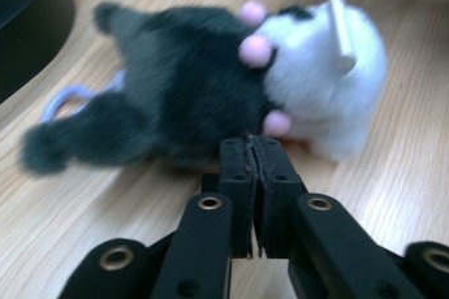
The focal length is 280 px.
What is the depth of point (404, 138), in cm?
13.3
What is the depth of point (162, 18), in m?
0.093
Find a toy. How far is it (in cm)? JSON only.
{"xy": [326, 74], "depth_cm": 9.4}
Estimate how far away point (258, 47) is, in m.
0.092
